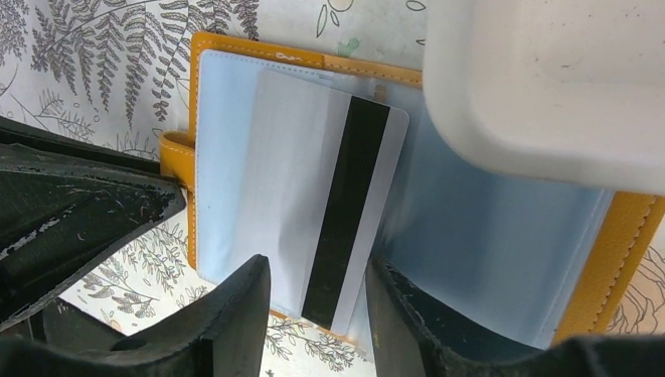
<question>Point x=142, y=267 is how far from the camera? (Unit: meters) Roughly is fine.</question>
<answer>0.23</answer>
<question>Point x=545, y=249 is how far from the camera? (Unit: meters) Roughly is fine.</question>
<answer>0.12</answer>
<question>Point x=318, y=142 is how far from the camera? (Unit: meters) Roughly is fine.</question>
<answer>0.14</answer>
